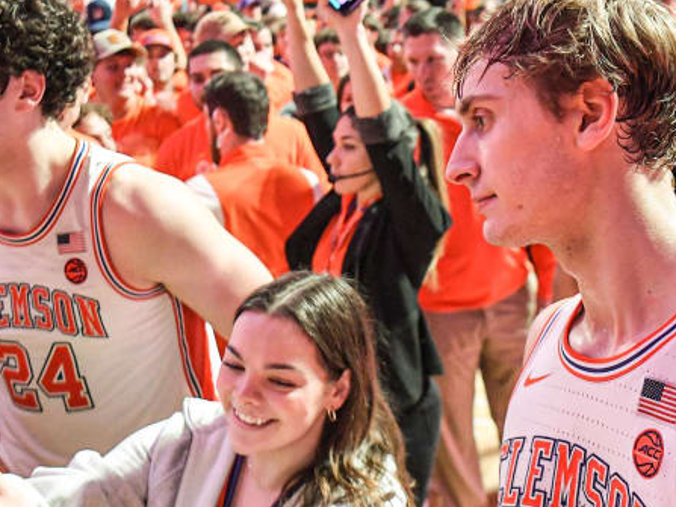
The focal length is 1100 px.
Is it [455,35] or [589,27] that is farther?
[455,35]

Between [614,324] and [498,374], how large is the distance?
2.99m

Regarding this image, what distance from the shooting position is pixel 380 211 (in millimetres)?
3669

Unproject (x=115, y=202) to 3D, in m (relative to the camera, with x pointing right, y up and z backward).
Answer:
(-0.47, 0.11, -2.32)

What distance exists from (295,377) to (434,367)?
170 centimetres

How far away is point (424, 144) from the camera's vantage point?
3.78 meters

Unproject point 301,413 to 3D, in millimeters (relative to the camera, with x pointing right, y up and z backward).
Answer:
(-67, -295, -2027)

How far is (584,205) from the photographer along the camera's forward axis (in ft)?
4.54

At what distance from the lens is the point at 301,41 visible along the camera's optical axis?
3961 mm

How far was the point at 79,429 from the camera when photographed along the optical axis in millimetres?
2460

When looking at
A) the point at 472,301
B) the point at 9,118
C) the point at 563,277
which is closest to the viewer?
the point at 9,118

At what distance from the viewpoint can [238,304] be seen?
2290 mm

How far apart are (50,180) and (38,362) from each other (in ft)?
1.34

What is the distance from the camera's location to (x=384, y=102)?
3.50 metres

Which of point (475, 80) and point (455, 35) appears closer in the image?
point (475, 80)

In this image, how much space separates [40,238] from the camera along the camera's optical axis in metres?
2.36

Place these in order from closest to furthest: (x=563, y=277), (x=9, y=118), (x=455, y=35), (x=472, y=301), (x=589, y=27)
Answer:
1. (x=589, y=27)
2. (x=9, y=118)
3. (x=563, y=277)
4. (x=472, y=301)
5. (x=455, y=35)

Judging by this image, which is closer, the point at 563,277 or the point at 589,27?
the point at 589,27

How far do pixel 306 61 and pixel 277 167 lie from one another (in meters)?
0.54

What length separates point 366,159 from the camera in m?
3.64

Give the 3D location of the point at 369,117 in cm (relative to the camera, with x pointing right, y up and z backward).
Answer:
(10, 43, -349)

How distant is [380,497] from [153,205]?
30.3 inches

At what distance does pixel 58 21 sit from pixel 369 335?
1023mm
